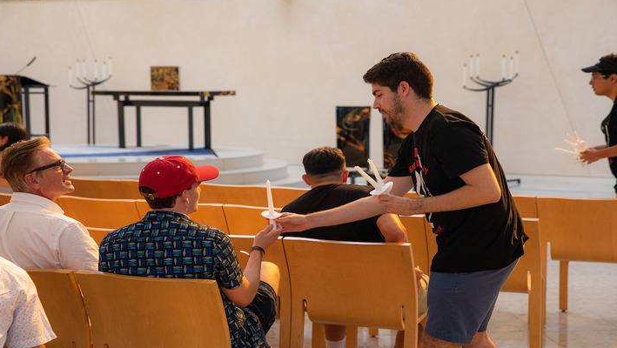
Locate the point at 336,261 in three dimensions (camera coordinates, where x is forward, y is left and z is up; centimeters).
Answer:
(243, -10, -32)

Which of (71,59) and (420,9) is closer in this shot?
(420,9)

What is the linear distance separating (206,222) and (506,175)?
7.60m

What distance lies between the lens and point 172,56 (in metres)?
12.0

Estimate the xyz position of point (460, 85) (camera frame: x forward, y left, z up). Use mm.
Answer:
(10250, -2355, 1366)

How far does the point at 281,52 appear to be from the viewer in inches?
447

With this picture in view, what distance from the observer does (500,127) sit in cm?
1017

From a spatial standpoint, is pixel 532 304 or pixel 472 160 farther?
pixel 532 304

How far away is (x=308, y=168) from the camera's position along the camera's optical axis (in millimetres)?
2911

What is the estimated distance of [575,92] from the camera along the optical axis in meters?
9.69

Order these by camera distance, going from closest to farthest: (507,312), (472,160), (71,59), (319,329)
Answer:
(472,160)
(319,329)
(507,312)
(71,59)

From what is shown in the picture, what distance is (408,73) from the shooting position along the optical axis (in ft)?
7.11

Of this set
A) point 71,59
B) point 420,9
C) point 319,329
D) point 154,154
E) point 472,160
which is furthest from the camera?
point 71,59

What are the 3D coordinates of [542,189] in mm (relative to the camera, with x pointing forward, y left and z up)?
(9535, -3378, -220)

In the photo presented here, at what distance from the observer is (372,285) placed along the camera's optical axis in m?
2.43

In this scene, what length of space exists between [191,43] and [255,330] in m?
10.3

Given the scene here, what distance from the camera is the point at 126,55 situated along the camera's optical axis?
1221 centimetres

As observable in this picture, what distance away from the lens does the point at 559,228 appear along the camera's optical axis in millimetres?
3631

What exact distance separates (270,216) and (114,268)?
551mm

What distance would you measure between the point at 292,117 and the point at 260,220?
8.27 meters

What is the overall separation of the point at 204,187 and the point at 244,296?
254cm

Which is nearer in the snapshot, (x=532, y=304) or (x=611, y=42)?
(x=532, y=304)

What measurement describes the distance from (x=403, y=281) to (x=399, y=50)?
8.83 meters
